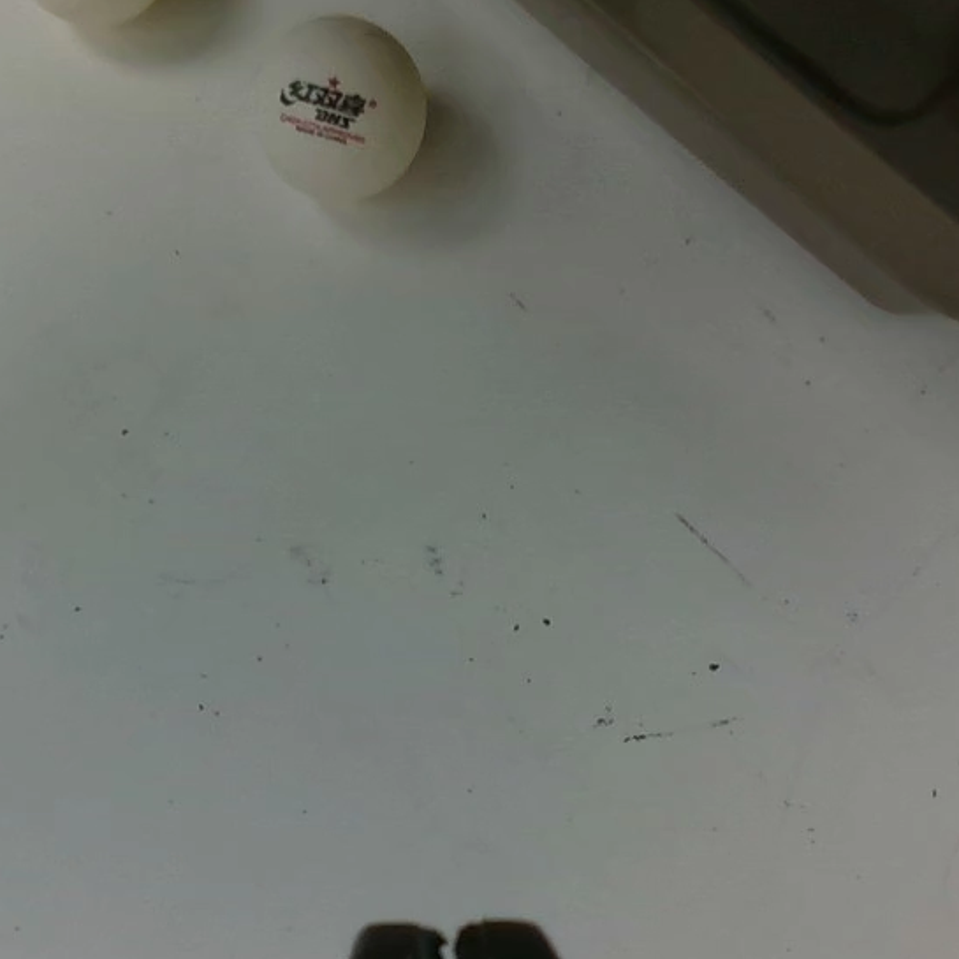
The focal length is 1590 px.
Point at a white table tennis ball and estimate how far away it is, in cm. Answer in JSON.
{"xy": [336, 106], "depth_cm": 34.9}
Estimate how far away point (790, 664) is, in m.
0.363
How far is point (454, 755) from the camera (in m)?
0.363
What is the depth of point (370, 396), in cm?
37.8
